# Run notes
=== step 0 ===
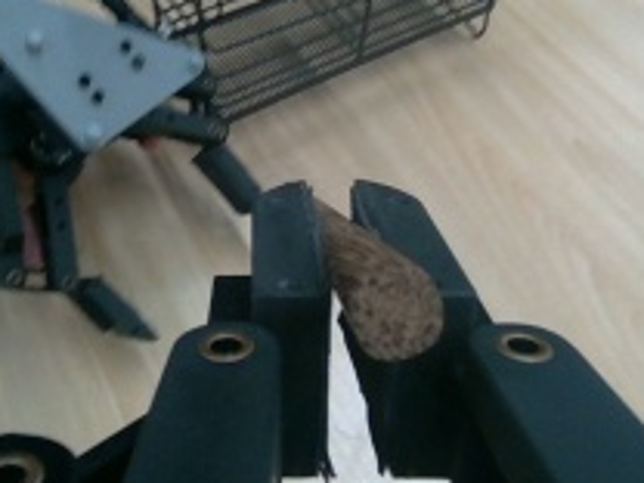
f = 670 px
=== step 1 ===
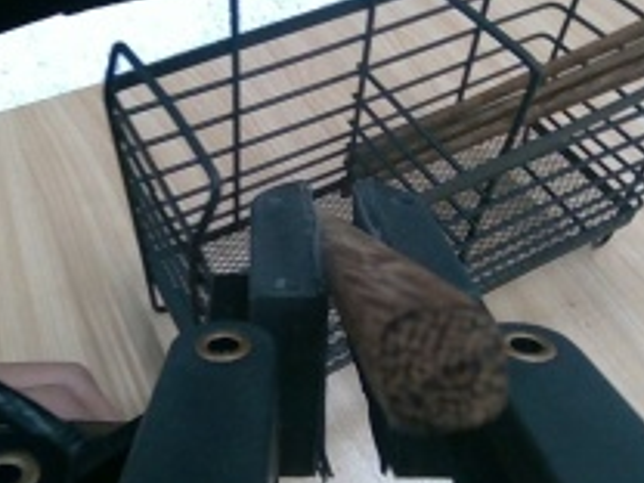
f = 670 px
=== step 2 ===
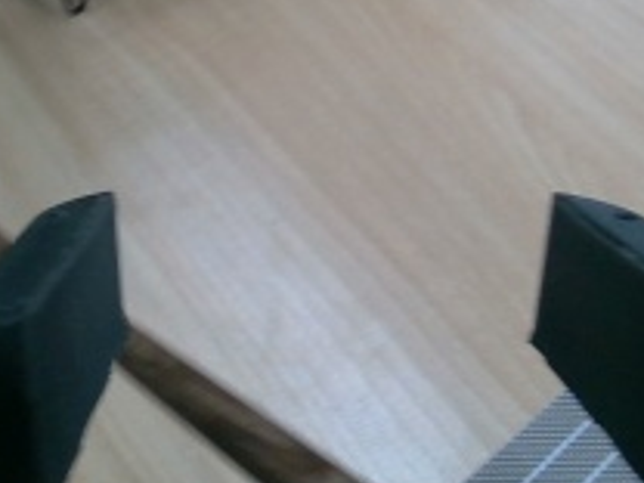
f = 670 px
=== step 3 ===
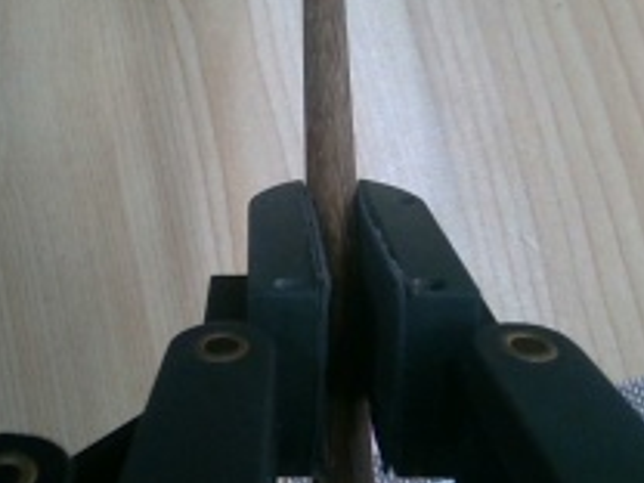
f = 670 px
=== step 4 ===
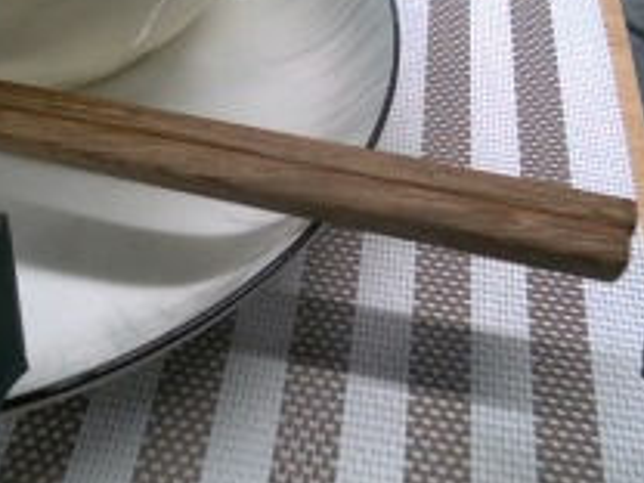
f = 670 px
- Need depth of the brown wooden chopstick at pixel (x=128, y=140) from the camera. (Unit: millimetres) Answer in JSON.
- {"result_mm": 105}
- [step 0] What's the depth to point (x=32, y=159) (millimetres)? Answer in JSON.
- {"result_mm": 271}
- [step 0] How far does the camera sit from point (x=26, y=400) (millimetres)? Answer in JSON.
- {"result_mm": 305}
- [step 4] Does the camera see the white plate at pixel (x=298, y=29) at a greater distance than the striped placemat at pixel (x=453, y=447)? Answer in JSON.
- {"result": true}
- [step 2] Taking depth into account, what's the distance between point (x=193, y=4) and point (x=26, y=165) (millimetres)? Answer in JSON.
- {"result_mm": 119}
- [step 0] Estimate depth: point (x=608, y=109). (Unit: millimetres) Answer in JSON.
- {"result_mm": 430}
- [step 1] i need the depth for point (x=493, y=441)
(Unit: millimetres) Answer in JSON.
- {"result_mm": 67}
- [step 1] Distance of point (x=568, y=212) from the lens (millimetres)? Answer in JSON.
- {"result_mm": 335}
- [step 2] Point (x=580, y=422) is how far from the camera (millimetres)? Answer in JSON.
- {"result_mm": 247}
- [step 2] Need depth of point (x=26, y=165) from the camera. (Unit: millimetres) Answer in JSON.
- {"result_mm": 271}
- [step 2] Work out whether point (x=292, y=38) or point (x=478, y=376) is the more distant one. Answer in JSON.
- {"result": "point (x=292, y=38)"}
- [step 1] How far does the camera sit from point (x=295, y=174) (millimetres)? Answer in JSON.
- {"result_mm": 351}
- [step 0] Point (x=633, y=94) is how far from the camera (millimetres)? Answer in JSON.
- {"result_mm": 438}
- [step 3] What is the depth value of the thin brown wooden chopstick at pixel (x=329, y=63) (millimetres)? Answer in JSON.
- {"result_mm": 121}
